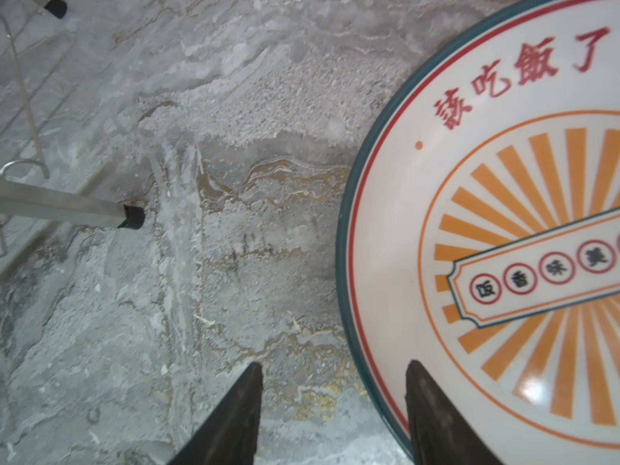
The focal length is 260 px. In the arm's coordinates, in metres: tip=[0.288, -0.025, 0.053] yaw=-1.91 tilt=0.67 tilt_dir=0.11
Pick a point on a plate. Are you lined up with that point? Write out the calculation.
Plate: pixel (531, 241)
Spot straight below the gripper: (356, 354)
Offset right in the picture ≈ 0.076 m
Offset up in the picture ≈ 0.048 m
Picture right, in the arm's axes = (cos(yaw), sin(yaw)) = (cos(-1.91), sin(-1.91)) = (-0.333, -0.943)
Picture up, in the arm's axes = (-sin(yaw), cos(yaw)) = (0.943, -0.333)
Move = offset right × picture right + offset up × picture up = 0.076 × (-0.333, -0.943) + 0.048 × (0.943, -0.333) = (0.020, -0.088) m
New position = tip + move = (0.288, -0.025) + (0.020, -0.088) = (0.308, -0.113) m
Length of the move = √(0.020² + (-0.088)²) = 0.090 m
Lined up (within 0.02 m)? 0.090 ≥ 0.02, so no
